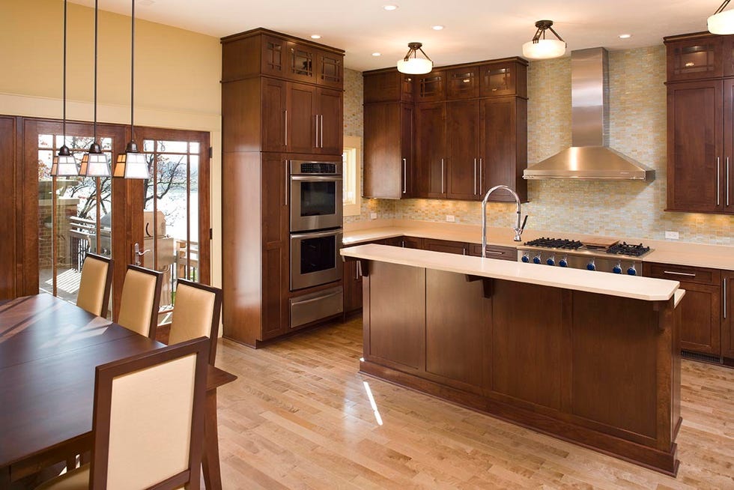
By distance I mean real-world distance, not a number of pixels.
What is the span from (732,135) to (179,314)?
458cm

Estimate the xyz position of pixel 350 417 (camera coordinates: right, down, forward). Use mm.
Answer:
(-110, 1126, 3605)

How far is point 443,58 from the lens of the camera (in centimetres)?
595

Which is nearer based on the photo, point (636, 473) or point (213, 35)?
point (636, 473)

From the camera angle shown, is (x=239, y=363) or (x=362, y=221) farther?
(x=362, y=221)

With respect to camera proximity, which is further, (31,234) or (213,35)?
(213,35)

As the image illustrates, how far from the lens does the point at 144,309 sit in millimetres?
3129

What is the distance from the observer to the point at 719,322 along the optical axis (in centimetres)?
453

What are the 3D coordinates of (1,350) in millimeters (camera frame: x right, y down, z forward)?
(-1667, 480, 2523)

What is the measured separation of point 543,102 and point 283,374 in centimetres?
395

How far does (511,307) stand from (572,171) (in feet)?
7.79

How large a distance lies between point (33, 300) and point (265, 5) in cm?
262

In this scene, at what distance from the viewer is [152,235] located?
4.76 meters

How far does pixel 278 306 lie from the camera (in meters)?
5.16

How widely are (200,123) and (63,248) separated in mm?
1587

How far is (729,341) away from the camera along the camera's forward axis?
4.51m

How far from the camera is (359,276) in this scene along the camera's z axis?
6191 millimetres

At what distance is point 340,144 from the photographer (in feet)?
18.6

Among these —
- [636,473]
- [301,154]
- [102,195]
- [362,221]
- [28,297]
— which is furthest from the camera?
[362,221]

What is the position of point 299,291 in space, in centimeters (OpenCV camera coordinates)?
(-65, 45, 538)

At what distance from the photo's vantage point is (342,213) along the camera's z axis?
19.2 feet

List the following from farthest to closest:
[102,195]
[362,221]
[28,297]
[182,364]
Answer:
[362,221], [102,195], [28,297], [182,364]

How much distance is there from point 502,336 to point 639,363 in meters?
0.82
